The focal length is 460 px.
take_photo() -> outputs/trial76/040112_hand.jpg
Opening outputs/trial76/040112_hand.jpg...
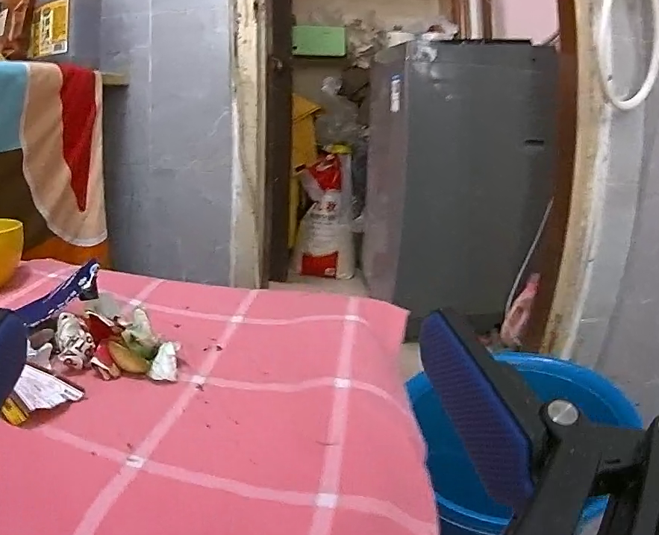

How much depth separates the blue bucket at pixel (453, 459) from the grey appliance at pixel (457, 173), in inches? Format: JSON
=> {"answer_in": 25.2}
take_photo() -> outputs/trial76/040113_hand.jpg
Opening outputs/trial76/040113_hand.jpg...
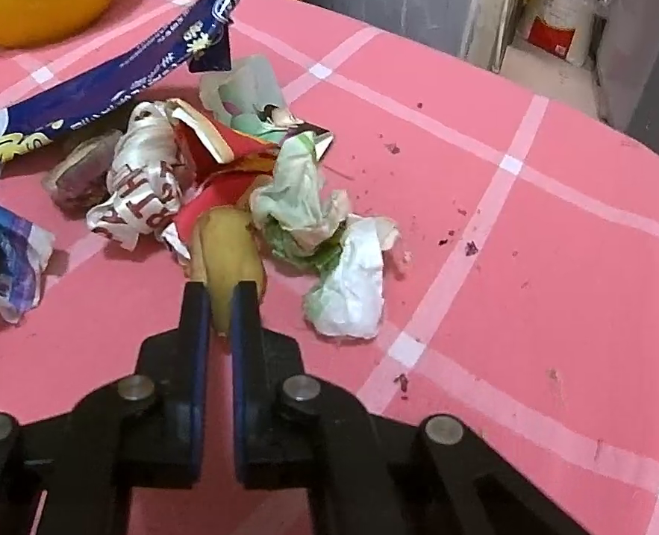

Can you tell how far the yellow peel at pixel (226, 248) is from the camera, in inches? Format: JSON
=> {"answer_in": 4.8}
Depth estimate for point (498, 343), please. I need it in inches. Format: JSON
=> {"answer_in": 5.4}
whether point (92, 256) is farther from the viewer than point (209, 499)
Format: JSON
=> {"answer": true}
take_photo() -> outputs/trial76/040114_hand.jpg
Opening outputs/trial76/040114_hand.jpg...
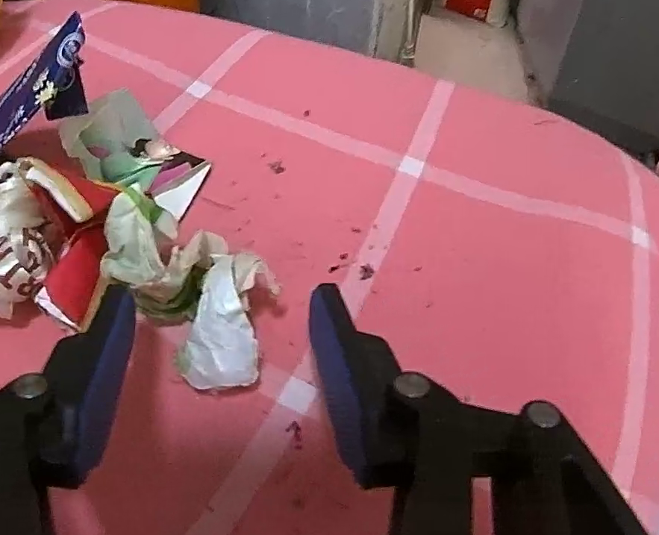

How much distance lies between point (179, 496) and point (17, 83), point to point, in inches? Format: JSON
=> {"answer_in": 5.8}
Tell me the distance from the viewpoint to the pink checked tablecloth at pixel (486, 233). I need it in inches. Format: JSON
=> {"answer_in": 6.4}
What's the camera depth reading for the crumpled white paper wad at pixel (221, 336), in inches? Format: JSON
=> {"answer_in": 4.6}
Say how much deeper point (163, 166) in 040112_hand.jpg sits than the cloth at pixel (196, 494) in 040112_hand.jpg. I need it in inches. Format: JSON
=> {"answer_in": 22.9}
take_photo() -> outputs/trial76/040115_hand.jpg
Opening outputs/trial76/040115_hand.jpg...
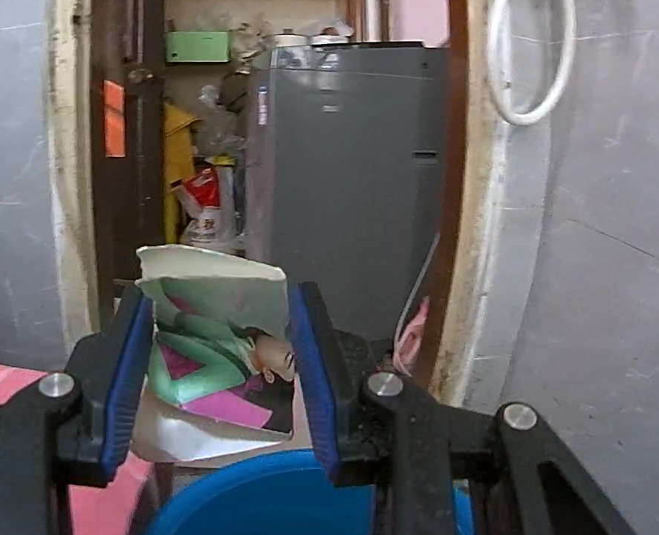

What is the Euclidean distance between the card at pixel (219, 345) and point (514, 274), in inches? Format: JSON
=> {"answer_in": 31.3}
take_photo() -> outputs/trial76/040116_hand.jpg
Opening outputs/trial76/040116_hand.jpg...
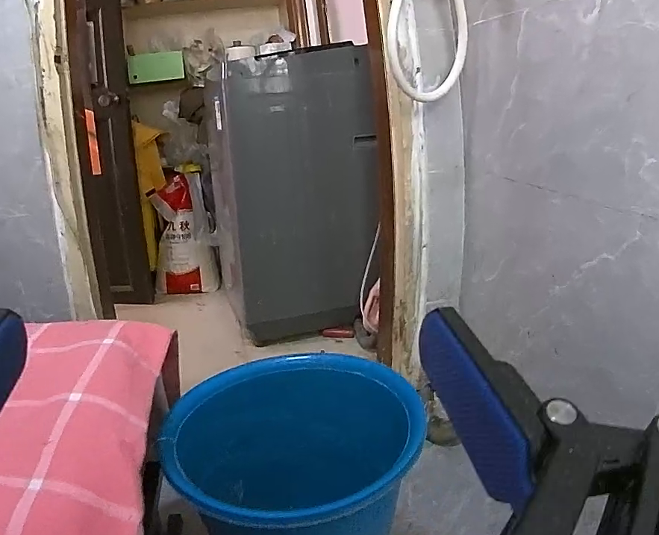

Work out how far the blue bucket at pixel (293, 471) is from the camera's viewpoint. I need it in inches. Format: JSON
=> {"answer_in": 23.6}
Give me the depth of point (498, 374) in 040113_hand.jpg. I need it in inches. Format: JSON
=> {"answer_in": 5.2}
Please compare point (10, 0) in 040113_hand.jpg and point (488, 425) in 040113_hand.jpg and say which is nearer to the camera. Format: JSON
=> {"answer": "point (488, 425) in 040113_hand.jpg"}
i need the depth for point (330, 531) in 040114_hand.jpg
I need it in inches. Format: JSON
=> {"answer_in": 4.1}
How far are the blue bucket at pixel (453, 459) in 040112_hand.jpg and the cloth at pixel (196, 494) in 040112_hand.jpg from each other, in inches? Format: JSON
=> {"answer_in": 16.4}
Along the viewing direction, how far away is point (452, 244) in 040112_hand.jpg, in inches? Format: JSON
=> {"answer_in": 48.9}
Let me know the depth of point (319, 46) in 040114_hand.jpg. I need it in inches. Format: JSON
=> {"answer_in": 8.9}
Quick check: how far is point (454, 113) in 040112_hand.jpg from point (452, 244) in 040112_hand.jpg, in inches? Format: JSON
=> {"answer_in": 13.7}
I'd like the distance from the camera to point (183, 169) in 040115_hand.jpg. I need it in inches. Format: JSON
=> {"answer_in": 60.6}
